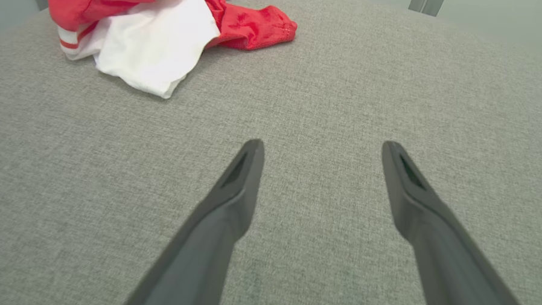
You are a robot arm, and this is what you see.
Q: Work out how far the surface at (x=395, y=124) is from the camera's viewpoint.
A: Roughly 21.0 cm.
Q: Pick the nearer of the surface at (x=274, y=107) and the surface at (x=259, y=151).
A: The surface at (x=259, y=151).
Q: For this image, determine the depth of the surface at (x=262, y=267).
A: Roughly 15.4 cm.
